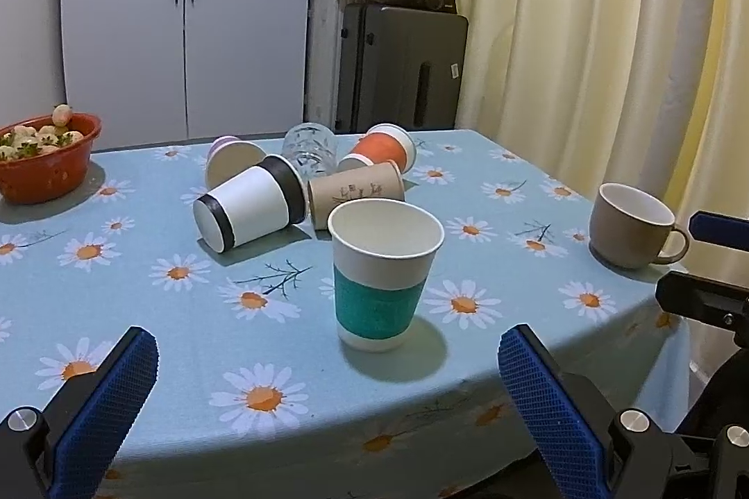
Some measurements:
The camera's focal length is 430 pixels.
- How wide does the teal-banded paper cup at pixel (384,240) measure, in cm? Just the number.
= 6.0
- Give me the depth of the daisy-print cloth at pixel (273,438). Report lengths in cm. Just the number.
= 22.7
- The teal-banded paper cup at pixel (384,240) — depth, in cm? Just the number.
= 30.4
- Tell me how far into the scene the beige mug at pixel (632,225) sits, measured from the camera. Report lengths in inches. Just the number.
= 14.3
